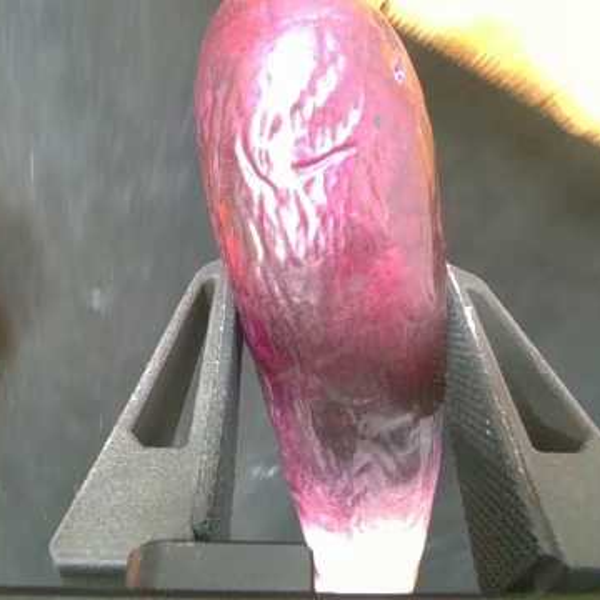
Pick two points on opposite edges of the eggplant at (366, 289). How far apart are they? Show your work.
Actual span: about 3.9 cm
Edge pixels: (236, 304), (446, 281)
Span in the image = sqrt((446 - 236)^2 + (304 - 281)^2) = 211 px
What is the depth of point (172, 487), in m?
0.074
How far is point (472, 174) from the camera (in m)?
0.201
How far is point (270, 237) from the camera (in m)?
0.090
